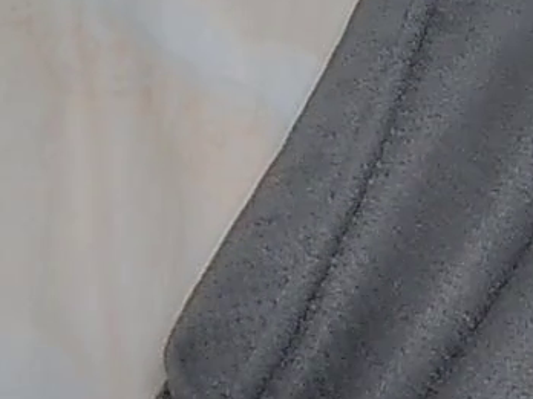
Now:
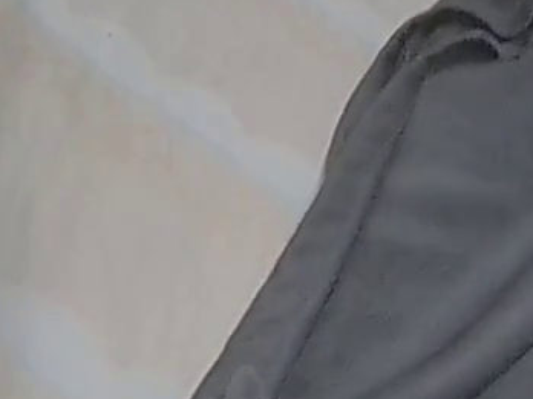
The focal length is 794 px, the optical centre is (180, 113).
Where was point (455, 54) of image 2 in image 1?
out of view
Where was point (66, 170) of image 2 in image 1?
out of view
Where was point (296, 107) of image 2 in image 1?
out of view
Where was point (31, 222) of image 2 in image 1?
out of view
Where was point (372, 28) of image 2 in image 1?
out of view
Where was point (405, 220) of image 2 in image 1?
out of view
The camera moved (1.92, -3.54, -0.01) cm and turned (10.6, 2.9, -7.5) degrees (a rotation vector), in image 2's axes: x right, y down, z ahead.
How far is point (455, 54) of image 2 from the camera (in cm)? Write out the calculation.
In image 1: out of view, so can't triangulate
Estimated depth ~ 25.3 cm
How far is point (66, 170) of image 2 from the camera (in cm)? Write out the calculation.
In image 1: out of view, so can't triangulate
Estimated depth ~ 18.0 cm
